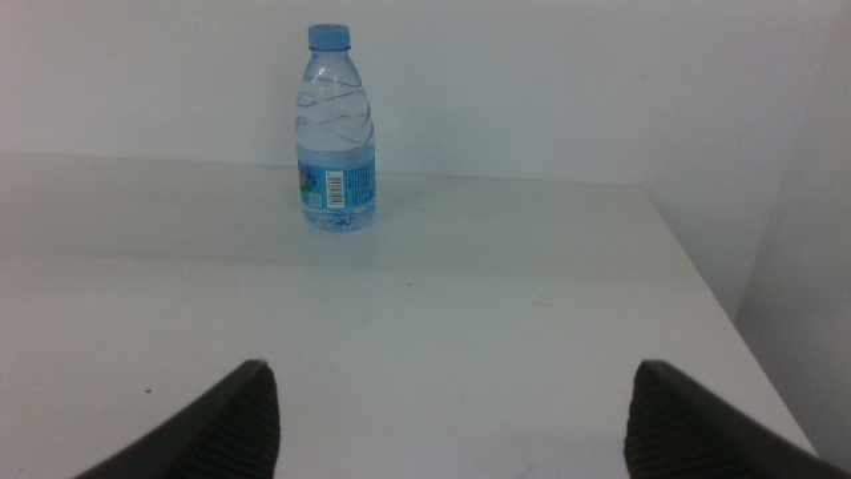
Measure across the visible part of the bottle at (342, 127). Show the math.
True size ≈ 6.2 cm
Edges: (297, 127), (372, 127)
Apparent size = 372 - 297 = 75 px
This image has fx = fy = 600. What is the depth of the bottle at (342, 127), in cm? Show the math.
Distance = focal length · true size / apparent size = 600 · 6.2 / 75 = 49.6 cm
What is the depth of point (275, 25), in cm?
59.0
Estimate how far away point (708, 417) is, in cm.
9.1
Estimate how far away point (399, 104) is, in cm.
62.2
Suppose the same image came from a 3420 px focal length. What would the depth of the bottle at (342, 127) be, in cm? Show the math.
Distance = focal length · true size / apparent size = 3420 · 6.2 / 75 = 282.7 cm
